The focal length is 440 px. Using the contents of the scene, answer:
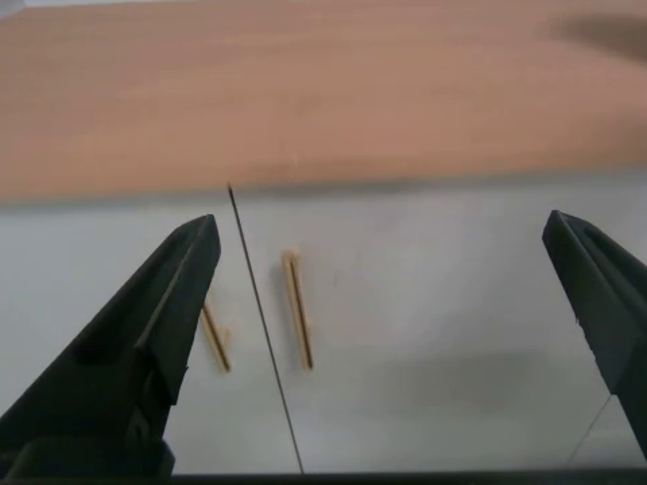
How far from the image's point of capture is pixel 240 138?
338 mm

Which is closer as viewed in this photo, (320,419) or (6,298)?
(6,298)

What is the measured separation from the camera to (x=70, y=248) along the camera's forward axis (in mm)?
349

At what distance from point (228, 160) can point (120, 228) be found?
9.9cm

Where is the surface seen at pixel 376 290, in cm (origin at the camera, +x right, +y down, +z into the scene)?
(4.8, 4.3, 39.2)

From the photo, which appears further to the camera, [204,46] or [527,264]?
[204,46]

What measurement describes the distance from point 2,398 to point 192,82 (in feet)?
1.326

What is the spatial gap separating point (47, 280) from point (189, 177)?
0.561 feet

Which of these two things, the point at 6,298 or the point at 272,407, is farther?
the point at 272,407

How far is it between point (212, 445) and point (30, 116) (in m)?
0.462

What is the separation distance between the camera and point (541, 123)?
0.328 m

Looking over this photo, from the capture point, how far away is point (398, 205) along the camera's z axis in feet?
1.063

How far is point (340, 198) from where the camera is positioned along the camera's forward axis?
0.319 metres

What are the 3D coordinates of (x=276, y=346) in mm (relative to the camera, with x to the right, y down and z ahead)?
(-47, 107, 455)

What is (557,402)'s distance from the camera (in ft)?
1.850

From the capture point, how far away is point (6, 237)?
340 mm

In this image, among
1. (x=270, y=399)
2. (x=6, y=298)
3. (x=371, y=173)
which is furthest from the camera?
(x=270, y=399)

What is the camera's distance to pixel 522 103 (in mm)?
360

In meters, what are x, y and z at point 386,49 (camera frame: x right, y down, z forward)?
(0.072, -0.219, 0.498)

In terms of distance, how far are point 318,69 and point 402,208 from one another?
20.7cm

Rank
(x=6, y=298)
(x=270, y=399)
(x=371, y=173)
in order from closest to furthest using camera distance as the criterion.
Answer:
(x=371, y=173)
(x=6, y=298)
(x=270, y=399)

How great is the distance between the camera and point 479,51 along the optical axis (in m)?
0.479

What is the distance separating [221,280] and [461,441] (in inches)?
18.78
